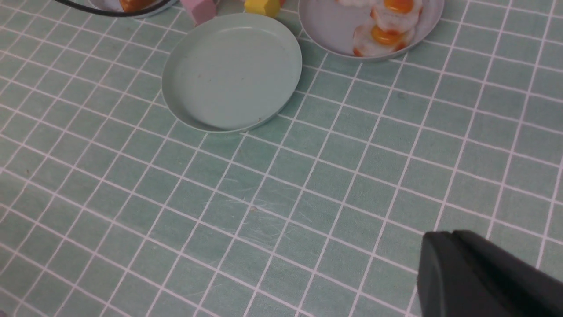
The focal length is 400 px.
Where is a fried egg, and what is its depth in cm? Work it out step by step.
Position in the image: (376, 42)
Edges: (352, 37), (412, 37)
Span in the image = 412 - 352 = 60 px
True span ≈ 7.5 cm
Depth = focal length * true span / span in the image = 400 * 7.5 / 60 = 50.0 cm
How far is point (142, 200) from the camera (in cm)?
48.9
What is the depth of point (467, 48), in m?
0.499
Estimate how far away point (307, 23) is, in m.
0.550
